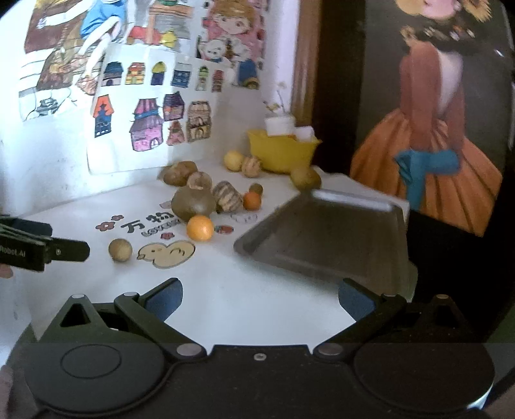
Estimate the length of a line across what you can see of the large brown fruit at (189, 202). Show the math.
True size ≈ 6.4 cm
Opposite edges: (171, 207), (213, 197)
Size in pixels = sqrt((213 - 171)^2 + (207 - 197)^2) = 43 px
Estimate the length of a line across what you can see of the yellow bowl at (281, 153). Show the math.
True size ≈ 16.9 cm
Opposite edges: (250, 148), (312, 157)
Size in pixels = sqrt((312 - 250)^2 + (157 - 148)^2) = 63 px
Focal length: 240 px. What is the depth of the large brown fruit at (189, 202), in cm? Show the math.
Depth = focal length * true size / size in pixels = 240 * 6.4 / 43 = 35.7 cm
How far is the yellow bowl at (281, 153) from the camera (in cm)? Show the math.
Depth = focal length * true size / size in pixels = 240 * 16.9 / 63 = 64.4 cm
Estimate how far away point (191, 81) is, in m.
0.475
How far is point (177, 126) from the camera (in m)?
0.490
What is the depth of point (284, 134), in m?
0.610
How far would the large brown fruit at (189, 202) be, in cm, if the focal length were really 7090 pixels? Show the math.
Depth = focal length * true size / size in pixels = 7090 * 6.4 / 43 = 1055.3 cm
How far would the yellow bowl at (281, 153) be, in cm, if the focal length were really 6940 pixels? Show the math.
Depth = focal length * true size / size in pixels = 6940 * 16.9 / 63 = 1861.7 cm
